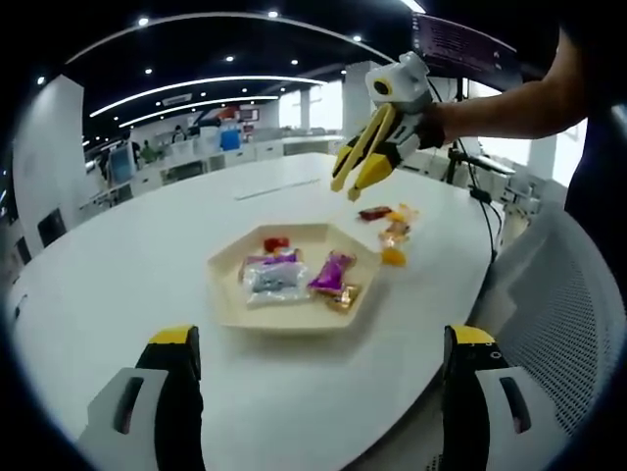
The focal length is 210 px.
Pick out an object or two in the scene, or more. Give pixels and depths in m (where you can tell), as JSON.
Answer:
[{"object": "white table", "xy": [127, 265]}, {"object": "hexagonal tray", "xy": [230, 294], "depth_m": 0.225}]

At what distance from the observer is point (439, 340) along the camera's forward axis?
0.172 metres

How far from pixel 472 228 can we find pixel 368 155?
0.352m

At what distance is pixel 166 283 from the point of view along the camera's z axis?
24.5 centimetres

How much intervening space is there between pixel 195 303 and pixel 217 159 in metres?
2.649

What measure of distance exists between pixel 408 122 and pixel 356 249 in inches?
7.32

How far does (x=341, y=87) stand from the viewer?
4.259 m

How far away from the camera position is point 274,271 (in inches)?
9.64

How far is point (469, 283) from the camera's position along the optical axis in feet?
0.792

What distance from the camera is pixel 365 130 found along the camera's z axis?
9.72 inches

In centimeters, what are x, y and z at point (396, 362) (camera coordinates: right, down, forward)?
(7.1, 11.5, 15.9)

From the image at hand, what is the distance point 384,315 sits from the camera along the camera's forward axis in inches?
8.30

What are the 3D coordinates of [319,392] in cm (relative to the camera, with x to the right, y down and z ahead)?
(0.0, 12.8, 13.8)

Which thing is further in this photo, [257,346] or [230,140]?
[230,140]

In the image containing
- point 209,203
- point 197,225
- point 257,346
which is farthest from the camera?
point 209,203

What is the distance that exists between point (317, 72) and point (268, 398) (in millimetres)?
6081

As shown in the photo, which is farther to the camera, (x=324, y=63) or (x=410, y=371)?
(x=324, y=63)

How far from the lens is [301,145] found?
9.851ft
